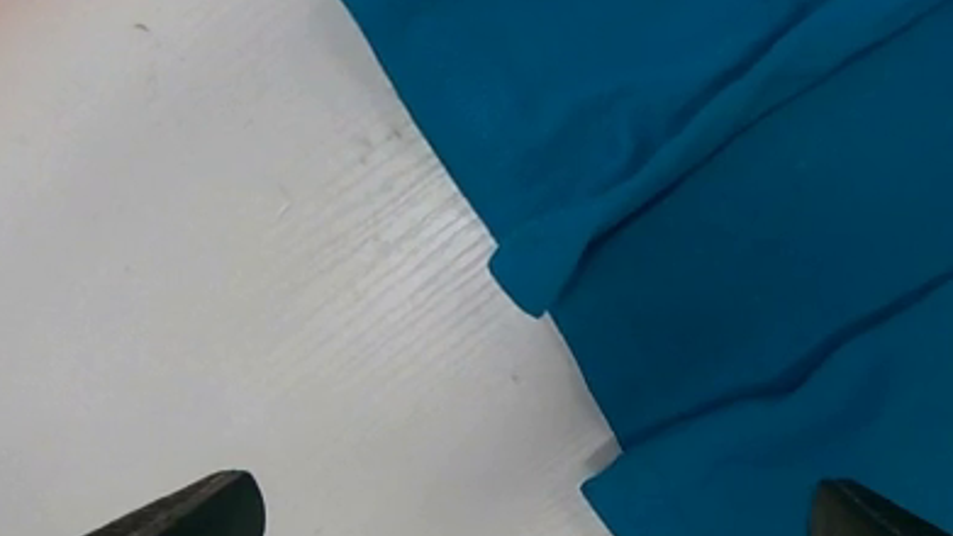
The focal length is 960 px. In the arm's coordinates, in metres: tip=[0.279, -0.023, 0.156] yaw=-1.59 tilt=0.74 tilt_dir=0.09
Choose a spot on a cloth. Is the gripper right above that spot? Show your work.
Cloth: at (905, 147)
Where the gripper would land: (597, 375)
Gap right in the image ≈ 0.086 m
Gap up in the image ≈ 0.066 m
Image right, in the arm's axes = (cos(yaw), sin(yaw)) = (cos(-1.59), sin(-1.59)) = (-0.019, -1.000)
Image up, in the arm's axes = (-sin(yaw), cos(yaw)) = (1.000, -0.019)
Move = gap right * image right + gap up * image up = 0.086 * (-0.019, -1.000) + 0.066 * (1.000, -0.019) = (0.064, -0.087) m
Target = tip + move = (0.279, -0.023) + (0.064, -0.087) = (0.343, -0.110) m
Length of the move = sqrt(0.064^2 + (-0.087)^2) = 0.108 m
Lined up (within 0.02 m)? 0.108 >= 0.02, so no
